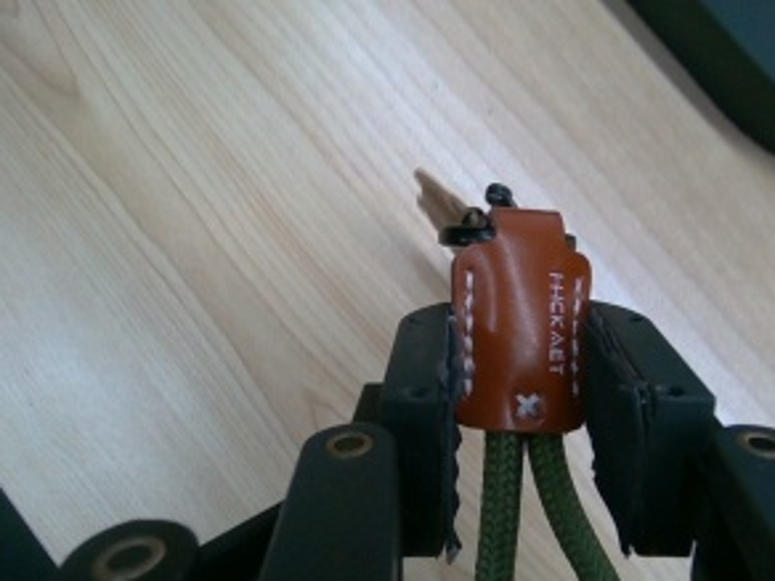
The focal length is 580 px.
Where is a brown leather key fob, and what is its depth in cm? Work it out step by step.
Location: (518, 330)
Endpoints: (521, 208), (521, 431)
Size in the image = 431 - 208 = 223 px
Real size ~ 3.7 cm
Depth = focal length * real size / size in the image = 580 * 3.7 / 223 = 9.6 cm
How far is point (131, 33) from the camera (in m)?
0.214
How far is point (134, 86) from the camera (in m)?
0.211
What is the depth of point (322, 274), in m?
0.205
